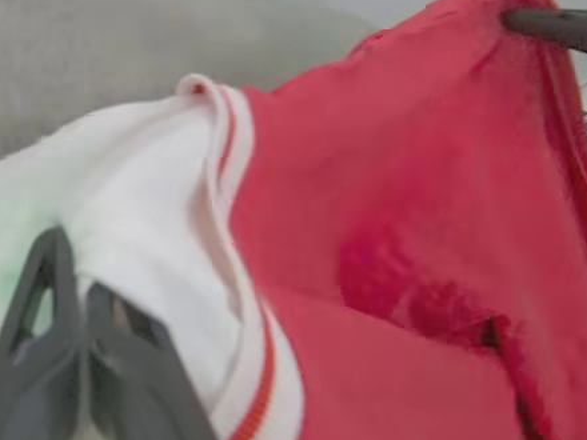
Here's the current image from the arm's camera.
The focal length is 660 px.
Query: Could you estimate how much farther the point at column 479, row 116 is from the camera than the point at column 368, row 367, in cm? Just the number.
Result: 8.3
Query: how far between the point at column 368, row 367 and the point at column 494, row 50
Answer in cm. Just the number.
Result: 18.8
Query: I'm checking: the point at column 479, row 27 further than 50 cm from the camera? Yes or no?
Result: no
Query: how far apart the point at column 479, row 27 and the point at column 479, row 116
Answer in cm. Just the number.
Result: 4.7
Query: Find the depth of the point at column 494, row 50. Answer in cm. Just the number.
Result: 36.6
